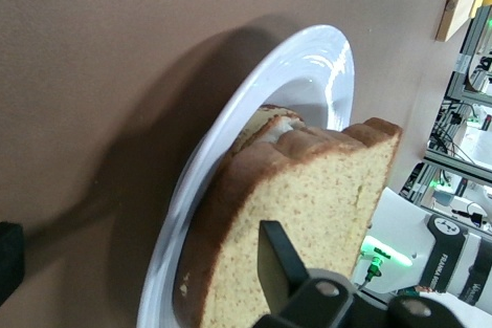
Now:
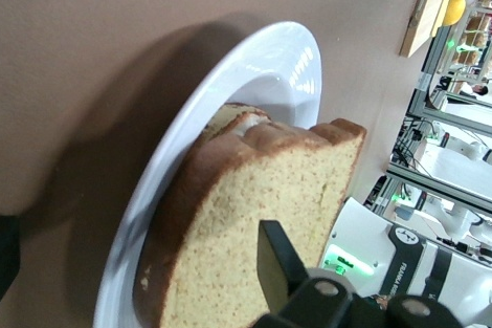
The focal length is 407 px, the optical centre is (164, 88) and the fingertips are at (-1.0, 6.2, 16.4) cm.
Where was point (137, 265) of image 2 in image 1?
[176, 272]
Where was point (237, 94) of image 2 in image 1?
[269, 98]
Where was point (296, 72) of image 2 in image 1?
[329, 73]
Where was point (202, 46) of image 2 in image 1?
[234, 52]
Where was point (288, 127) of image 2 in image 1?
[321, 131]
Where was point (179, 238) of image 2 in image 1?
[216, 247]
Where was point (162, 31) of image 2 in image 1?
[194, 41]
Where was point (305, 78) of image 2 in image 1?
[337, 77]
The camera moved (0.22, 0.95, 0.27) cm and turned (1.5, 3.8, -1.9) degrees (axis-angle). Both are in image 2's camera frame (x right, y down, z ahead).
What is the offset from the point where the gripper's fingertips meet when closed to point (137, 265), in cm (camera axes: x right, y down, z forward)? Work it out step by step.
In image 1: (176, 272)
Lens distortion: small
Without the rotation = (176, 272) rotated by (-1.5, -3.8, 1.9) degrees = (143, 285)
Shift in y = 285 - 265 = 20 px
Pixels from centre = 285 - 88 = 197 px
Depth = (focal length * move down - pixels from centre * move ahead) / shift = (407 * 0.95 - 197 * 0.27) / 20 = (386.65 - 53.19) / 20 = 333.46 / 20 = 16.7 cm
Right of the camera = (x - centre x) * depth / focal length = (137 - 164) * 16.7 / 407 = -1.1 cm
Down from the camera = (y - centre y) * depth / focal length = (265 - 88) * 16.7 / 407 = 7.3 cm
Offset = (right, down, depth) - fingertips = (-1.1, 7.3, 16.7) - (-1.0, 6.2, 16.4) = (-0.1, 1.1, 0.3) cm
Between the fingers? maybe
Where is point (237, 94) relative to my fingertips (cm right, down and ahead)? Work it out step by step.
In image 1: (269, 98)
Lens distortion: small
Without the rotation = (269, 98) rotated by (-1.5, -3.8, 1.9) degrees = (240, 111)
Shift in y = 111 - 94 = 17 px
Pixels from centre = 111 - 88 = 23 px
Depth = (focal length * move down - pixels from centre * move ahead) / shift = (407 * 0.95 - 23 * 0.27) / 17 = (386.65 - 6.21) / 17 = 380.44 / 17 = 22.4 cm
Right of the camera = (x - centre x) * depth / focal length = (237 - 164) * 22.4 / 407 = 4.0 cm
Down from the camera = (y - centre y) * depth / focal length = (94 - 88) * 22.4 / 407 = 0.3 cm
Offset = (right, down, depth) - fingertips = (4.0, 0.3, 22.4) - (-1.0, 6.2, 16.4) = (5.0, -5.9, 6.0) cm
Between the fingers? no
